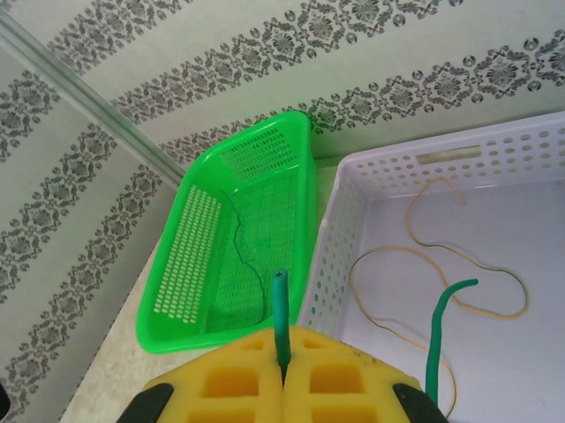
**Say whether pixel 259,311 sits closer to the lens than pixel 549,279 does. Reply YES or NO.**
NO

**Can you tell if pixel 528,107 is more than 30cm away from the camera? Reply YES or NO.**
YES

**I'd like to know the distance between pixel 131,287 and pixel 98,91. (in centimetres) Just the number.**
42.2

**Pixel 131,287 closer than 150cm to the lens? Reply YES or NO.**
YES

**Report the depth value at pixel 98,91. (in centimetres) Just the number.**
69.1

